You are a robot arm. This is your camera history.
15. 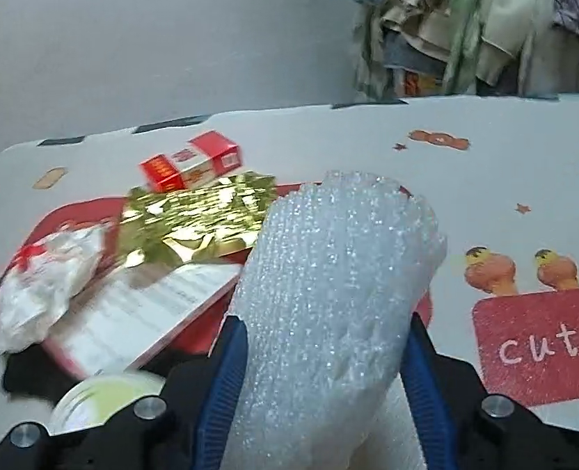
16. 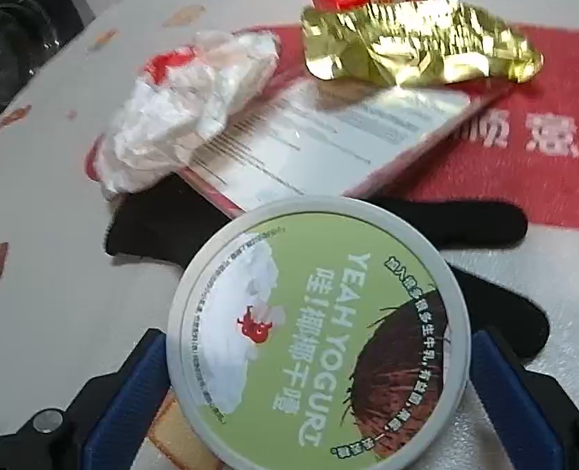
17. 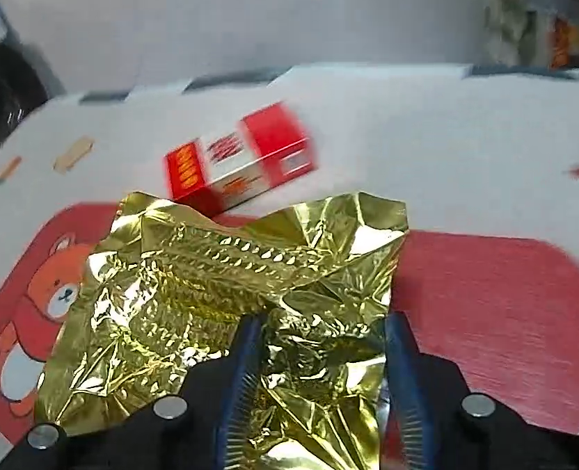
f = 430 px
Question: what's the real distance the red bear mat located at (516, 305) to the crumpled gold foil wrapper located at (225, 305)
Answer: 11.6 cm.

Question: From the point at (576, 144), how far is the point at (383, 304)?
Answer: 16.7 cm.

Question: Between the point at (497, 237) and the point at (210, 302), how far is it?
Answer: 13.2 cm.

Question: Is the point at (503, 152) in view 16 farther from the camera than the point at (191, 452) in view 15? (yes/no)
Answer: Yes.

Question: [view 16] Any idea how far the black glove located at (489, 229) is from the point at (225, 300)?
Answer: 10.4 cm.

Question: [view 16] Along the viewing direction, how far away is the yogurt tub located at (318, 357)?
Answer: 10.7 cm.

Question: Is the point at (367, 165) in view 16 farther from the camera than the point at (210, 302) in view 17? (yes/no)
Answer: Yes.

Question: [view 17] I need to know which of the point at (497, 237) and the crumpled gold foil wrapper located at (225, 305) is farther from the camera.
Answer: The point at (497, 237).

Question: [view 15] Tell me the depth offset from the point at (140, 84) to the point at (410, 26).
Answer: -37.7 cm.

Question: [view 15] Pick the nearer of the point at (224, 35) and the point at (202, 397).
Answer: The point at (202, 397).

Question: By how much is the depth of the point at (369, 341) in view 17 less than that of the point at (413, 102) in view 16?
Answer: 7.2 cm.

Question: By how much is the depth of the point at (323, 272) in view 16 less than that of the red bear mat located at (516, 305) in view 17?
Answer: 4.7 cm.

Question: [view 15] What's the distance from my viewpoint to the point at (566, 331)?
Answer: 21.1 cm.

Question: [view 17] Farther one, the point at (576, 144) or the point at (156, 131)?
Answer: The point at (156, 131).

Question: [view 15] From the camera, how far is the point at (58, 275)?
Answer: 25.0 cm.

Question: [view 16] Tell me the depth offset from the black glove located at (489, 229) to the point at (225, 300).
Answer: -3.8 cm.

